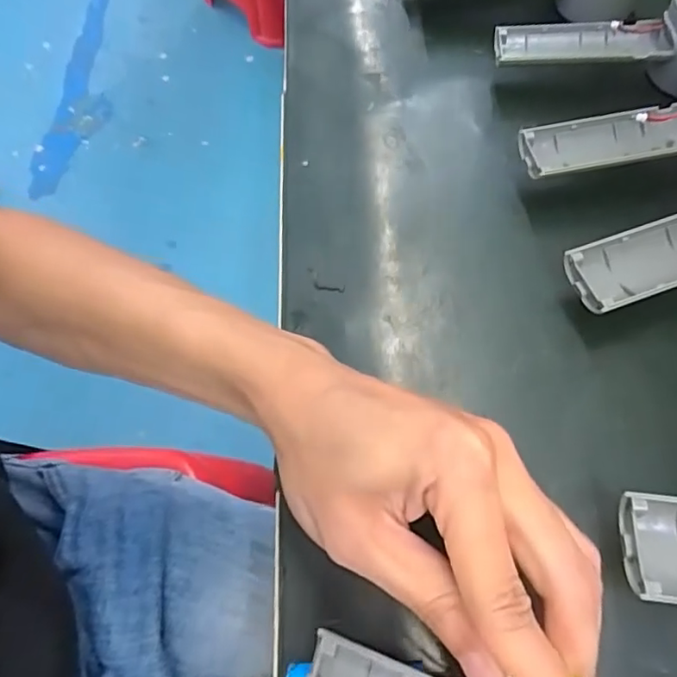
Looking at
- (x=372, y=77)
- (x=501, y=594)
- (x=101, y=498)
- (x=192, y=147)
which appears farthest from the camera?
(x=192, y=147)

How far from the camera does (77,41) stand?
1426mm

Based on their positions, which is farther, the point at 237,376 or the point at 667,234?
the point at 667,234

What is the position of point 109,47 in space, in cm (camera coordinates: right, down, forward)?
(-62.1, -78.8, 139.5)

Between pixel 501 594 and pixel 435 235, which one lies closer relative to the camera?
pixel 501 594

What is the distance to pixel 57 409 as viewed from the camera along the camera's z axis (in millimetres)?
853

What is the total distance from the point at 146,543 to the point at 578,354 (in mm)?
293

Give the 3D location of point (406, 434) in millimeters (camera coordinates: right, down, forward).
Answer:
(23, 30, 191)

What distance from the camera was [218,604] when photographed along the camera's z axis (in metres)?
0.39

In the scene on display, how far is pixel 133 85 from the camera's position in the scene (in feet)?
4.41

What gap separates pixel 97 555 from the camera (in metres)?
0.38

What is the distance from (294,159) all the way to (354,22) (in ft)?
0.46

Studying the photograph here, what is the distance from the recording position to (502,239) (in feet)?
1.03

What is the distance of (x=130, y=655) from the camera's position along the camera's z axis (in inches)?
14.36

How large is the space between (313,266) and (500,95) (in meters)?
0.19

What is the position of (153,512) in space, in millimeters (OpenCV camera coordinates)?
(-124, 112, 403)

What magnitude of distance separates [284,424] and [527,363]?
12.8 cm

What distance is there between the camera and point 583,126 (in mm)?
295

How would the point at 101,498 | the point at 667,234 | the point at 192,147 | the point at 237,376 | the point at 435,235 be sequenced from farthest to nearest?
the point at 192,147 > the point at 101,498 > the point at 435,235 > the point at 667,234 > the point at 237,376

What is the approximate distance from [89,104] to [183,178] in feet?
1.07

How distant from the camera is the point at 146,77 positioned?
4.391ft

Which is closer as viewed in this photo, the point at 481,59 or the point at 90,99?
the point at 481,59

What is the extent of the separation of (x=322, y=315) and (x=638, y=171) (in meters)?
0.21
